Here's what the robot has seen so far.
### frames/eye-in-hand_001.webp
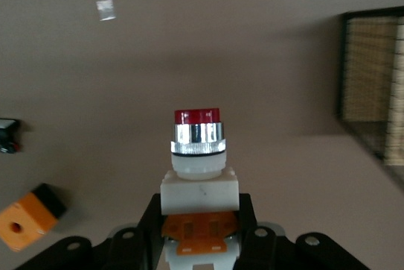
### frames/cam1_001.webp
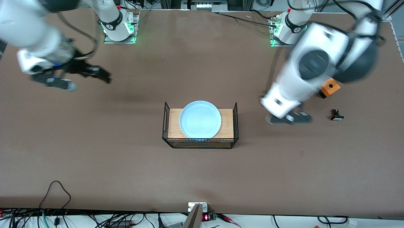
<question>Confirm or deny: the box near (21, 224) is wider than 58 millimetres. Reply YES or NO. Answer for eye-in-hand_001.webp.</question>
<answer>YES</answer>
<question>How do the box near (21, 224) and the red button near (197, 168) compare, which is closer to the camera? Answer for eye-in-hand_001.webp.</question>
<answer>the red button</answer>
